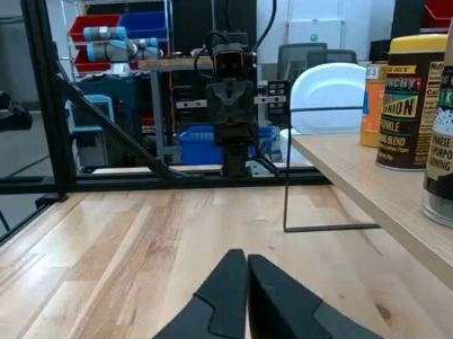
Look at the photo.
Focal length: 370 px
To reach the lid seen at x=429, y=43, the hand has to go right.
In the camera picture, the vertical way to aim at the lid seen at x=429, y=43 is up.
The along-axis distance from the fingertips to the lid seen at x=429, y=43 works out to 208 mm.
